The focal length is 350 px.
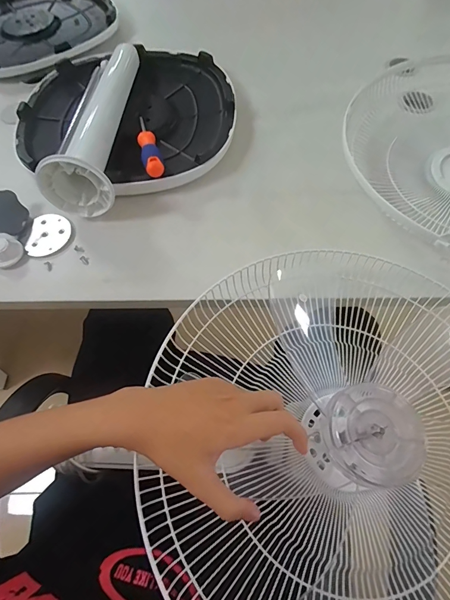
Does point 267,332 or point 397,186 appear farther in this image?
point 397,186

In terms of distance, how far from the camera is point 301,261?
1.477ft

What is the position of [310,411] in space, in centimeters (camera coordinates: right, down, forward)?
(9.8, 12.8, 40.0)

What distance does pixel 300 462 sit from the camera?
38.1cm

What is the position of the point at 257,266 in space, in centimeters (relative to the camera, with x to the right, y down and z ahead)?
(4.0, -4.1, 43.5)

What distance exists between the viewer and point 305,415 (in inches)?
15.70

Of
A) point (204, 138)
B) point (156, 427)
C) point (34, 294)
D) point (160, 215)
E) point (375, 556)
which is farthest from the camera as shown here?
point (204, 138)

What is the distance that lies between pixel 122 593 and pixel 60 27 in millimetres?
1152

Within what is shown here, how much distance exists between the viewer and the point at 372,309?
46.8cm

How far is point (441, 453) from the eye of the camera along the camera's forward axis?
387mm

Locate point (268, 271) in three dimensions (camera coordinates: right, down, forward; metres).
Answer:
(0.055, -0.036, 0.444)

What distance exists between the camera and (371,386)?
33.4 centimetres

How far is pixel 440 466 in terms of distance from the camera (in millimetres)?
382

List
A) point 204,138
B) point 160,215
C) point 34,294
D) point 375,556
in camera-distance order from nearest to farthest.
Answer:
1. point 375,556
2. point 34,294
3. point 160,215
4. point 204,138

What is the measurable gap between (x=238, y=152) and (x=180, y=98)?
20.3cm

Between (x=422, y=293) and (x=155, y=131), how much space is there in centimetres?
53.8

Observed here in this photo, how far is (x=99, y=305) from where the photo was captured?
0.496m

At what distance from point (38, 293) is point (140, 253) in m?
0.156

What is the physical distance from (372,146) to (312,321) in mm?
405

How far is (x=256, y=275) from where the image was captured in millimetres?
440

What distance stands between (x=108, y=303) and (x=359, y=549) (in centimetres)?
41.4

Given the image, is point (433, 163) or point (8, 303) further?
point (433, 163)
